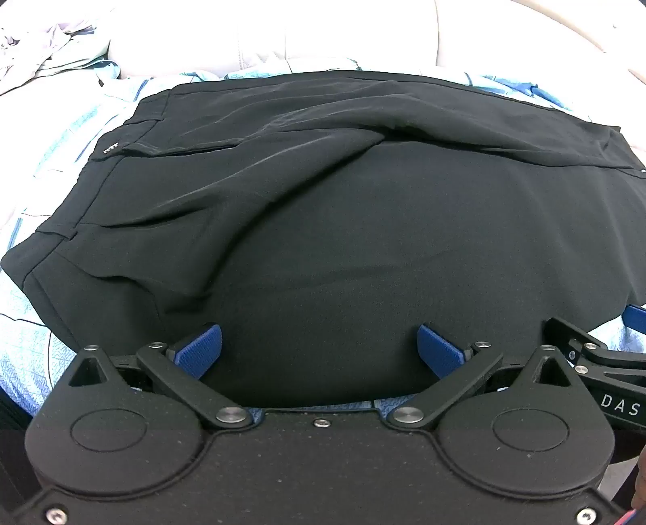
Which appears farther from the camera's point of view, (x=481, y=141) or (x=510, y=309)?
(x=481, y=141)

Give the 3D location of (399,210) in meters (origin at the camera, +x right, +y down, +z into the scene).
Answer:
(0.045, -0.025, 0.168)

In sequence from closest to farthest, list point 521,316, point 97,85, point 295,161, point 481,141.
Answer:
point 521,316 → point 295,161 → point 481,141 → point 97,85

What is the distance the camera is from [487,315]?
132 millimetres

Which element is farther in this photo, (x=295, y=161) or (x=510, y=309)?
(x=295, y=161)

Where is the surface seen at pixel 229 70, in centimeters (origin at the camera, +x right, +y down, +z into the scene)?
(-15.8, -31.4, 42.6)

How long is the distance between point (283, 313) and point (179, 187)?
11.1 cm

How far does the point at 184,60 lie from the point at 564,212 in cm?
58.1

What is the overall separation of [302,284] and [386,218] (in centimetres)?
6.1

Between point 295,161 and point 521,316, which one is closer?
point 521,316

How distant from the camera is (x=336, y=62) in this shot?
405 mm

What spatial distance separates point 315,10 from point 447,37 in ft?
0.801

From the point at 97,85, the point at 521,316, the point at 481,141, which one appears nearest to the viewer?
the point at 521,316

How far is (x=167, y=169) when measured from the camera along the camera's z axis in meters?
0.190

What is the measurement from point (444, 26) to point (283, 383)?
604 mm

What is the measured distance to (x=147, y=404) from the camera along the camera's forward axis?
5.5 cm

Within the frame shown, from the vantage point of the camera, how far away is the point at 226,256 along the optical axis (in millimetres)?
150

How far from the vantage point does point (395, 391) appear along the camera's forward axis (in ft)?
0.384

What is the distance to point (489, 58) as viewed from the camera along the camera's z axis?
1.370 feet

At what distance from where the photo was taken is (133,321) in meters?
0.127

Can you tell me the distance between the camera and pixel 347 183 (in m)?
0.179

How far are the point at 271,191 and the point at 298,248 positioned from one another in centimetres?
3.8

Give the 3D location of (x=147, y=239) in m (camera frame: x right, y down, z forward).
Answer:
(-0.100, -0.009, 0.153)
